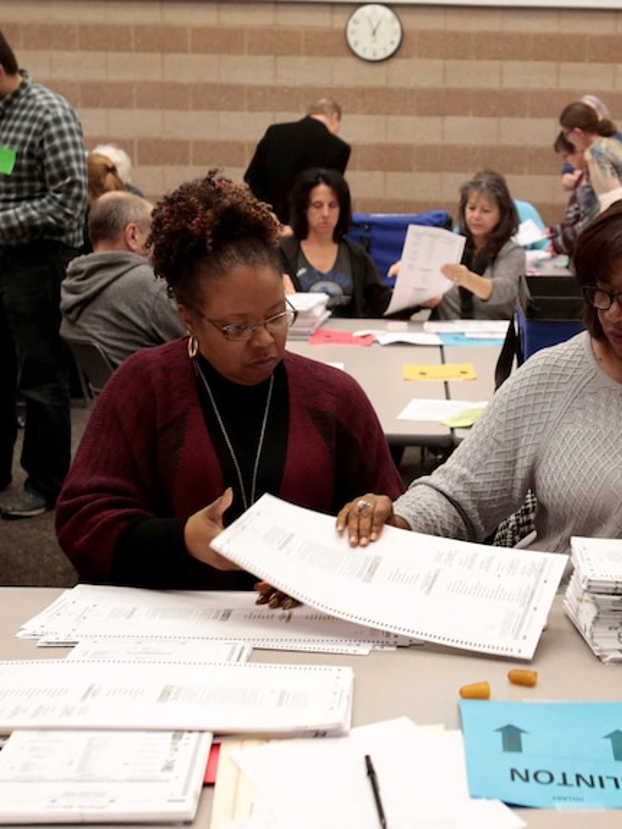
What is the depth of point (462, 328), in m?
4.496
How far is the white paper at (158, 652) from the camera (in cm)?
149.1
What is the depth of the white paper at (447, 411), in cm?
310.7
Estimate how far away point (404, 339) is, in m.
4.199
